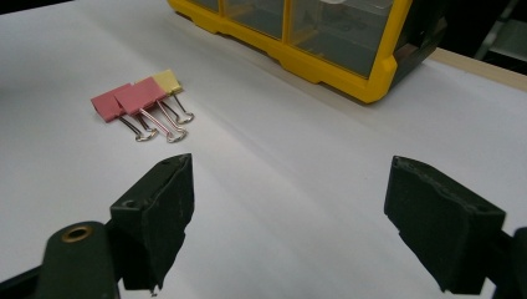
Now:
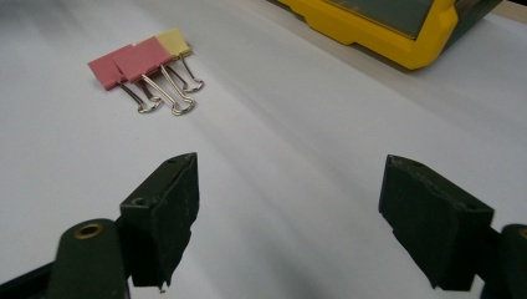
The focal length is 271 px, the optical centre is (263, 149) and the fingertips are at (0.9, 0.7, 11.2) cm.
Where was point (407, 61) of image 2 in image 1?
[363, 96]
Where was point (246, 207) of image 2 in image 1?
[235, 219]
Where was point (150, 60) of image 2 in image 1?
[146, 96]
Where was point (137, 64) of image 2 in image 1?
[135, 99]
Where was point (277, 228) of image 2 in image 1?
[267, 239]
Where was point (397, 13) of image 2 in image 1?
[352, 58]
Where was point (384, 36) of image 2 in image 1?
[344, 77]
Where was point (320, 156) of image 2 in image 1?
[297, 175]
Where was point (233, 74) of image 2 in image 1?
[219, 108]
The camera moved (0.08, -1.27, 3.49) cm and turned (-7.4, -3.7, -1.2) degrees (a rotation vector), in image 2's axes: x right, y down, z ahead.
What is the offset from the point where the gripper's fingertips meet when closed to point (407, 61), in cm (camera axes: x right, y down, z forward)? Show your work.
Same point in image 1: (363, 96)
Lens distortion: small
With the camera's turn undone = (363, 96) rotated by (7.4, 3.7, 1.2) degrees = (389, 59)
Shift in x = 389 - 407 = -18 px
Pixels from centre = 389 - 263 = 126 px
Depth = (focal length * move right - pixels from centre * move ahead) / shift = (271 * 0.08 - 126 * 3.49) / (-18) = (21.68 - 439.74) / (-18) = -418.06 / (-18) = 23.2 cm
Right of the camera = (x - centre x) * depth / focal length = (407 - 263) * 23.2 / 271 = 12.3 cm
Down from the camera = (y - centre y) * depth / focal length = (61 - 149) * 23.2 / 271 = -7.5 cm
From the fingertips = (right, down, depth) - fingertips = (12.3, -7.5, 23.2) - (0.9, 0.7, 11.2) = (11.4, -8.2, 12.0) cm
If I closed now, would that point be between the fingertips? no
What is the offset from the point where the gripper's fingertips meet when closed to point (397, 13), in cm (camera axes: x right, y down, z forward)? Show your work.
Same point in image 1: (352, 58)
Lens distortion: small
With the camera's turn undone = (352, 58) rotated by (7.4, 3.7, 1.2) degrees = (380, 16)
Shift in x = 380 - 397 = -17 px
Pixels from centre = 380 - 263 = 117 px
Depth = (focal length * move right - pixels from centre * move ahead) / shift = (271 * 0.08 - 117 * 3.49) / (-17) = (21.68 - 408.33) / (-17) = -386.65 / (-17) = 22.7 cm
Right of the camera = (x - centre x) * depth / focal length = (397 - 263) * 22.7 / 271 = 11.2 cm
Down from the camera = (y - centre y) * depth / focal length = (13 - 149) * 22.7 / 271 = -11.4 cm
From the fingertips = (right, down, depth) - fingertips = (11.2, -11.4, 22.7) - (0.9, 0.7, 11.2) = (10.3, -12.1, 11.5) cm
If I closed now, would that point be between the fingertips? no
